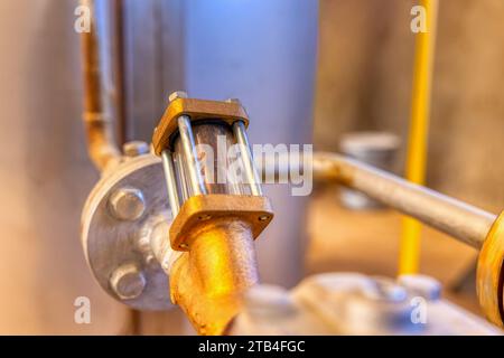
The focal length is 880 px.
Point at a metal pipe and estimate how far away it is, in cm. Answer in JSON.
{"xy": [408, 197], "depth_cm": 77.3}
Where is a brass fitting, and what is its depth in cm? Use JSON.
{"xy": [208, 213], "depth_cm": 58.0}
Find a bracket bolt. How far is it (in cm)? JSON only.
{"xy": [127, 204], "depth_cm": 73.0}
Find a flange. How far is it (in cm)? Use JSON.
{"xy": [129, 233], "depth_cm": 74.4}
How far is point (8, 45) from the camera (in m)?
0.858
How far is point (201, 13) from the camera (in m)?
0.986
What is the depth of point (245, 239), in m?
0.595
